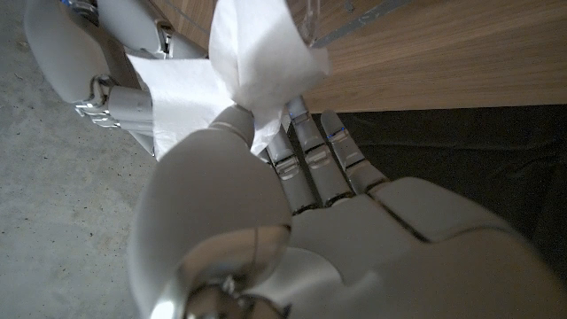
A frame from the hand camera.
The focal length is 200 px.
Q1. What distance is there between point [323, 36] and point [62, 76]?
(A) 23.4 cm
(B) 38.8 cm
(C) 8.5 cm
(D) 14.1 cm
A1. B

Q2. between point [345, 50] and point [62, 76] which is further from camera
(A) point [62, 76]
(B) point [345, 50]
A2. B

Q3. What is the depth value of point [373, 160]?
(A) 545.2 cm
(B) 114.8 cm
(C) 52.7 cm
(D) 250.2 cm
A3. C

Q4. How far off is point [510, 127] from whoever took this picture?
(A) 33.3 cm
(B) 135.3 cm
(C) 84.8 cm
(D) 53.1 cm
A4. A

Q5. Which is closer to where the photo was taken from, point [323, 36] or point [398, 39]?
(A) point [323, 36]
(B) point [398, 39]
A5. B

Q6. is point [316, 96] further away than 100 cm from cam
(A) Yes
(B) No
A6. B

